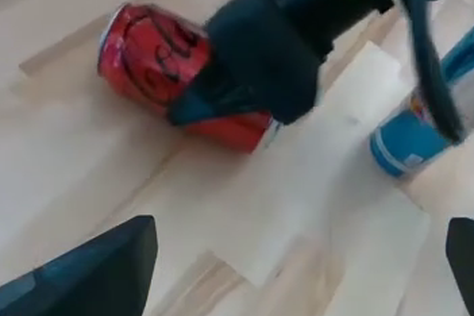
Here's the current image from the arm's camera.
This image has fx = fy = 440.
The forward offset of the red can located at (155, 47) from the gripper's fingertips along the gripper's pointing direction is 19 cm.
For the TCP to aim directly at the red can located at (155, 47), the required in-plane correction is 8 cm left and 3 cm up.
